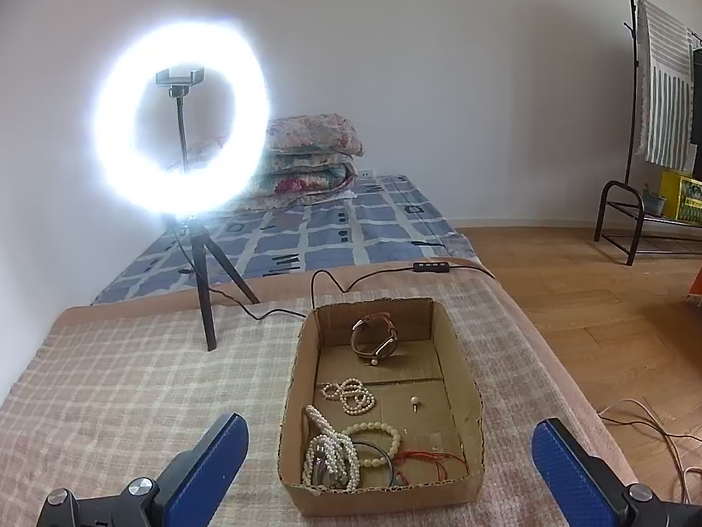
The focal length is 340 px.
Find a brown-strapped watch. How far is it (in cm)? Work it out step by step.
Position in the image: (379, 318)
Edges: (364, 316), (383, 359)
Apparent span = sqrt((383 - 364)^2 + (359 - 316)^2) = 47 px
Actual span ≈ 6.1 cm
Depth = focal length * actual span / apparent span = 340 * 6.1 / 47 = 44.1 cm
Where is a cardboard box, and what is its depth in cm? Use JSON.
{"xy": [426, 366], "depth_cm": 42.1}
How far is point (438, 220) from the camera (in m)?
0.975
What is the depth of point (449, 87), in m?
1.395
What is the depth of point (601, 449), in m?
0.298
